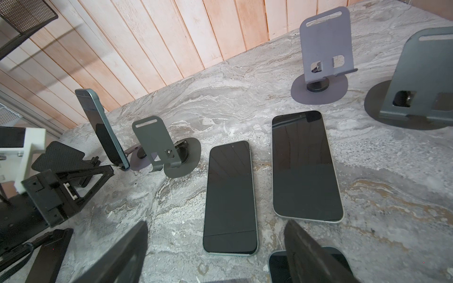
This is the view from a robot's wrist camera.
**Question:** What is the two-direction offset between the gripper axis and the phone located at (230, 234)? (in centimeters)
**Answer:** right by 2.0 cm, down by 9.9 cm

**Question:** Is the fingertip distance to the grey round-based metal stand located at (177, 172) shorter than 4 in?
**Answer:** no

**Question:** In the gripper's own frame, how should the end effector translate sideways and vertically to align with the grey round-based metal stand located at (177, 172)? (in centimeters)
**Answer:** left by 6.8 cm, down by 9.7 cm

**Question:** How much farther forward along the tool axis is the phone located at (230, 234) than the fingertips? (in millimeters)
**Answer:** 63 mm

